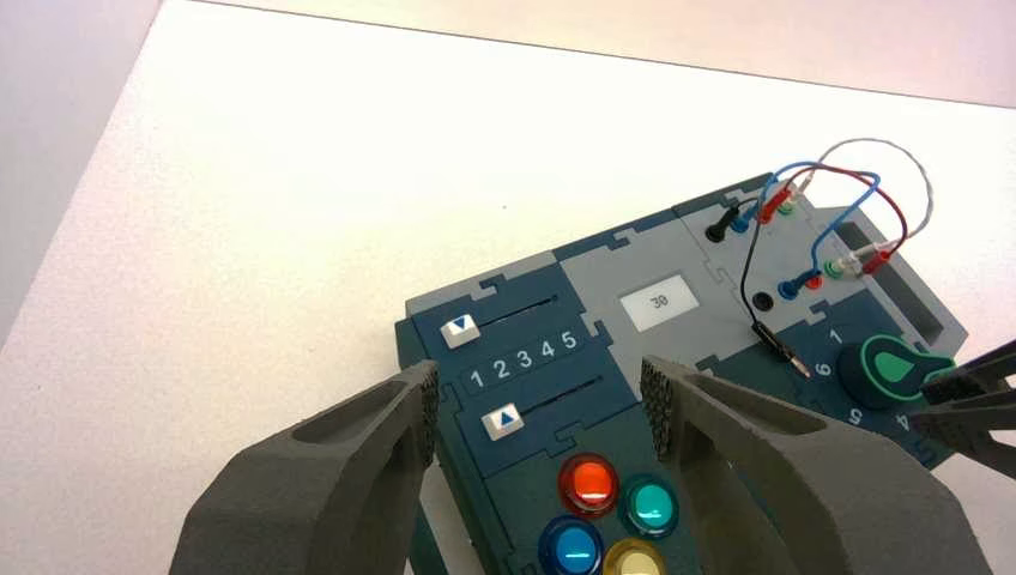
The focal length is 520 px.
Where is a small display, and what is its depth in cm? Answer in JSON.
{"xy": [658, 303], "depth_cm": 32.5}
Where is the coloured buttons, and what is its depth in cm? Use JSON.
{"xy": [591, 484], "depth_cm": 26.1}
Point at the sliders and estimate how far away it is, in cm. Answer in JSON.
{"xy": [503, 419], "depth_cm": 26.6}
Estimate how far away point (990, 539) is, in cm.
37.5
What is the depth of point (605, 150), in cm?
49.7
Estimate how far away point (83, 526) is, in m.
0.302
